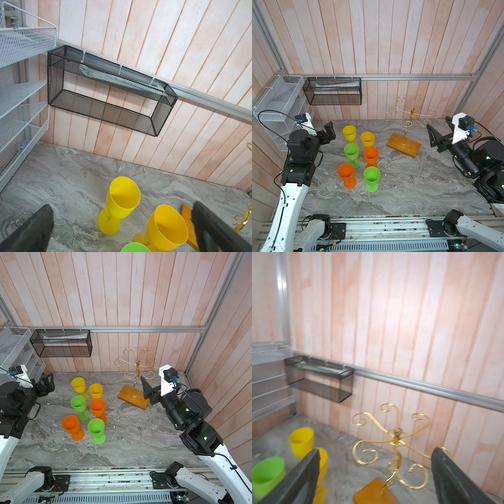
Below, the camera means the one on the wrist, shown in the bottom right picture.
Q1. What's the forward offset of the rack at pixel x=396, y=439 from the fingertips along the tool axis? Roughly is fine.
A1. 0.19 meters

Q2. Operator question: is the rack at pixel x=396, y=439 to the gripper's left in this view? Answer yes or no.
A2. no

